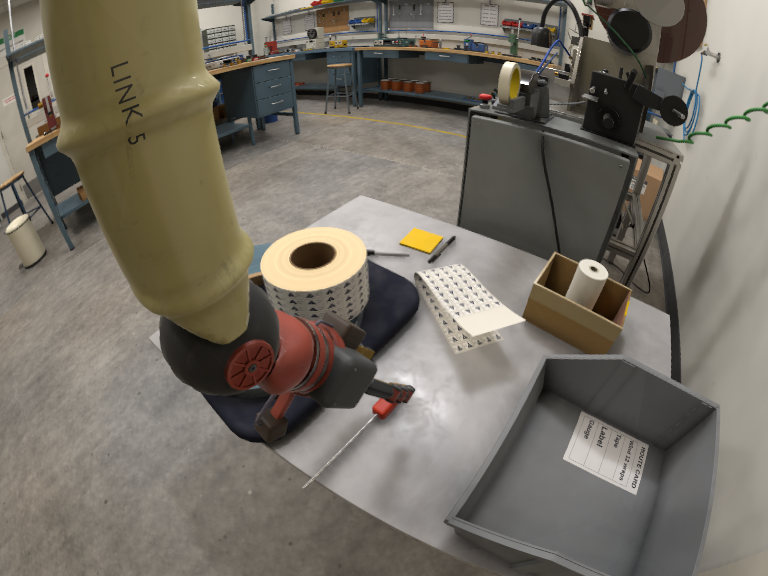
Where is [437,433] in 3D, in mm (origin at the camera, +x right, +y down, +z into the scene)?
(81, 221, 479)

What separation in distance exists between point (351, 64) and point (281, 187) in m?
2.534

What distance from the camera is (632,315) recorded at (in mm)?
647

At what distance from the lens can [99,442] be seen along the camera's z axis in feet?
2.632

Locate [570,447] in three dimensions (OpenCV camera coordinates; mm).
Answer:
(292, 250, 436)

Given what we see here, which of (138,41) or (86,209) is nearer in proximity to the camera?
(138,41)

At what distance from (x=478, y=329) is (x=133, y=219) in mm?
497

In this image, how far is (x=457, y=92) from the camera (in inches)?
156.32

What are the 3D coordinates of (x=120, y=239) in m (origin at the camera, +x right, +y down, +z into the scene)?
(-0.112, -0.021, 0.113)

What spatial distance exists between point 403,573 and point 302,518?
0.294m

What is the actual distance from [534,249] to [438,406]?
1.962 ft

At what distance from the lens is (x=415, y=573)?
614 mm

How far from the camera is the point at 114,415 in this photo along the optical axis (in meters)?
0.892

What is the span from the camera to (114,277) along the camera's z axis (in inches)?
58.60

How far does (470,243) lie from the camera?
85.7cm

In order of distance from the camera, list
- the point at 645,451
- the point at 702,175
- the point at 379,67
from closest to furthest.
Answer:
the point at 645,451, the point at 702,175, the point at 379,67

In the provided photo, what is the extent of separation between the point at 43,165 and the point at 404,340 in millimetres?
3318

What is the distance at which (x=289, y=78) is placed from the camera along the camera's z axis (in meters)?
2.799

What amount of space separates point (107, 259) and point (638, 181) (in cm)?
294.8

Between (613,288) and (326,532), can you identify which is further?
(326,532)

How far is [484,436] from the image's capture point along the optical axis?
47.0 cm

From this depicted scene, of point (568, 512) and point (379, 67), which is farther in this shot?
point (379, 67)

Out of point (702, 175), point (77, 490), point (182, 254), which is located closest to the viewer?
point (182, 254)
